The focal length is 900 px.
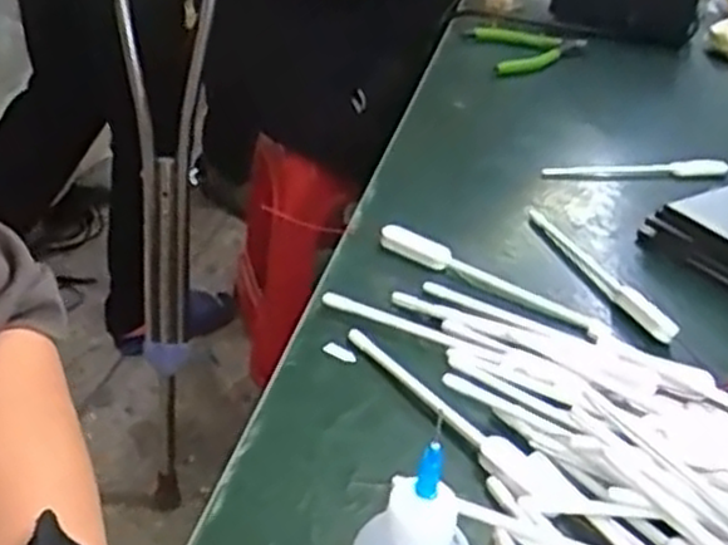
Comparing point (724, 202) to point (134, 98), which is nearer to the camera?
point (724, 202)

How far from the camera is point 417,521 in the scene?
250 millimetres

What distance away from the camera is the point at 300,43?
4.398 ft

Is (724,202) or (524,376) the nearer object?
(524,376)

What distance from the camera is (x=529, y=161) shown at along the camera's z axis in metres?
0.670

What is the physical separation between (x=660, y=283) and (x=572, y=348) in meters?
0.128

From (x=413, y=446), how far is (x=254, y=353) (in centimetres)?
113.7

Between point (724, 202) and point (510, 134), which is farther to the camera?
point (510, 134)

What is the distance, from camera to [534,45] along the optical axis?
879 mm

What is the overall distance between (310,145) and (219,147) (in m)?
0.506

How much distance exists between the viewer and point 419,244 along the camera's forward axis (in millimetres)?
529

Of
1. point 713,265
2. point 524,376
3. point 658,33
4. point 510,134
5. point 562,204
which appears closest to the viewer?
point 524,376

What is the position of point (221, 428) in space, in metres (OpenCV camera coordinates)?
(-0.231, 0.254, 1.450)

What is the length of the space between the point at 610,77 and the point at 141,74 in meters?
0.579

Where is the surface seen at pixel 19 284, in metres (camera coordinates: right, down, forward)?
(-0.137, 0.005, 0.357)

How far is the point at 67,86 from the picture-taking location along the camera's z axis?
4.301 feet

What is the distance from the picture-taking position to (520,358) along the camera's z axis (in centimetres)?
44.3

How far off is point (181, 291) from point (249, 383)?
34.8 cm

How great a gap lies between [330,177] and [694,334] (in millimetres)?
844

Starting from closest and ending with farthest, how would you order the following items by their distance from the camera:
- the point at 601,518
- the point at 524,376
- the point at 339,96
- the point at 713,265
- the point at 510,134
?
the point at 601,518, the point at 524,376, the point at 713,265, the point at 510,134, the point at 339,96

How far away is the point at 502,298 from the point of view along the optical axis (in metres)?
0.502

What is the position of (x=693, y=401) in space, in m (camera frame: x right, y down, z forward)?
(0.154, 0.061, 0.423)

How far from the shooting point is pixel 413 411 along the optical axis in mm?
422
